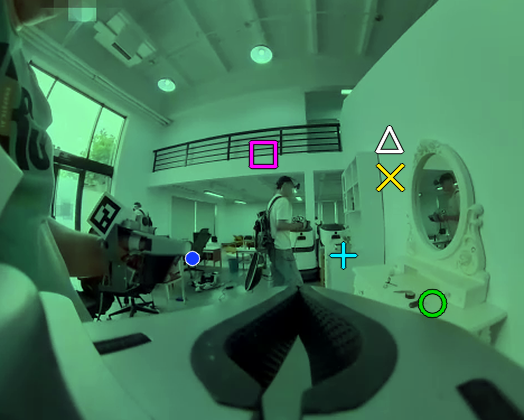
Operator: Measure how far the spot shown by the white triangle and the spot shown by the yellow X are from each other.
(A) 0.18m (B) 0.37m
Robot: (B) 0.37m
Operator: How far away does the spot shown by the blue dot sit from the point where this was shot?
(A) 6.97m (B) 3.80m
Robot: (B) 3.80m
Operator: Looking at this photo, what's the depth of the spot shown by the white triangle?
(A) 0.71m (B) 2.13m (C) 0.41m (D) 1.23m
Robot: (D) 1.23m
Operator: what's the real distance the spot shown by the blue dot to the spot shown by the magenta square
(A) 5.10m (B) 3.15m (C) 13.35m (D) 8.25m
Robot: (B) 3.15m
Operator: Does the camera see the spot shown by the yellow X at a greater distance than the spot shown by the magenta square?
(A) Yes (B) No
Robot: (B) No
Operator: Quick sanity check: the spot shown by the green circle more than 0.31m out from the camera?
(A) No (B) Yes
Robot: (B) Yes
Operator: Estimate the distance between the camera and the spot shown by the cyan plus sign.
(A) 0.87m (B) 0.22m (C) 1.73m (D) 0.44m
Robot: (C) 1.73m
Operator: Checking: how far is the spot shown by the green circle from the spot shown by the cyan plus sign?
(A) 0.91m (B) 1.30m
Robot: (B) 1.30m
